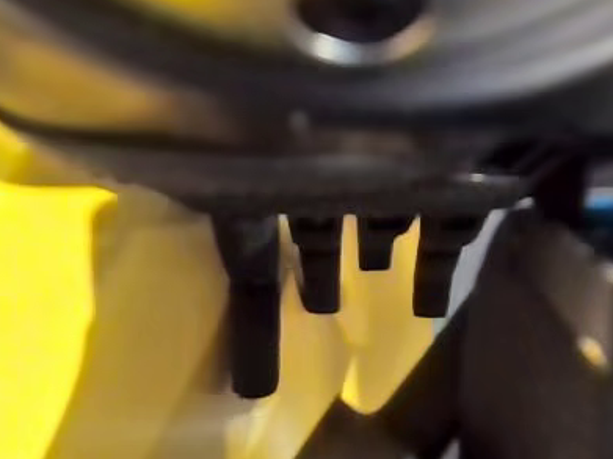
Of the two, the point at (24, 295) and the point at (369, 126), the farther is the point at (24, 295).
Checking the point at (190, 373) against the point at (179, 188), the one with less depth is the point at (179, 188).
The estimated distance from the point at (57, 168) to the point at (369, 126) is 8.0 centimetres.
